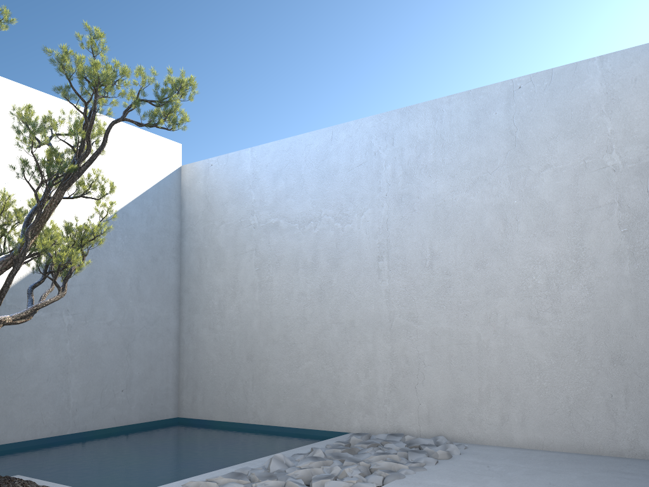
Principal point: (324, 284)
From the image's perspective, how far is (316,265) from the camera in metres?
5.14

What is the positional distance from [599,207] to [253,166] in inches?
128

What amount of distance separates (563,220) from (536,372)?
3.60 ft

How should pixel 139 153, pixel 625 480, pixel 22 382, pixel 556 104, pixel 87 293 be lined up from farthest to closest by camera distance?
pixel 139 153, pixel 87 293, pixel 22 382, pixel 556 104, pixel 625 480

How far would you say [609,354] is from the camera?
3762 millimetres

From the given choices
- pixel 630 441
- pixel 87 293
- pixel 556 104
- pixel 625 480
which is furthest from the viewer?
pixel 87 293

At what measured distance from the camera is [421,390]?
448 cm

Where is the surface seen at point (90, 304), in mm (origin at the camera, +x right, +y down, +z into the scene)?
(-2170, 190, 5195)

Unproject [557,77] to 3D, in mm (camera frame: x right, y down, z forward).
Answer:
(1700, -1511, 4090)

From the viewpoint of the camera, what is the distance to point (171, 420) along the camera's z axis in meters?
5.90

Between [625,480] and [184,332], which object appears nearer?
[625,480]

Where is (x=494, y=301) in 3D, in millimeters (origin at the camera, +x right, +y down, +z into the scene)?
(1279, 130, 4214)

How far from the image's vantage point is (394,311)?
467 cm

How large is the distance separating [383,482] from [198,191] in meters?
3.99

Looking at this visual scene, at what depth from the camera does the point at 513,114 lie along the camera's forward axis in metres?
4.24

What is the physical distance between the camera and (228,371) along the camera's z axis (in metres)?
5.63

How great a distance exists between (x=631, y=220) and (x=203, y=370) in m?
4.13

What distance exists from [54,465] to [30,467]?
154mm

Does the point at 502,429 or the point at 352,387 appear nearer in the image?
the point at 502,429

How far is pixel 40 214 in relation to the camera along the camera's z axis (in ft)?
9.73

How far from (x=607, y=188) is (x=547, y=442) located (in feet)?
5.94

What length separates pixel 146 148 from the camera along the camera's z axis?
19.2 ft

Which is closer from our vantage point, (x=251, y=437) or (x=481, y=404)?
(x=481, y=404)
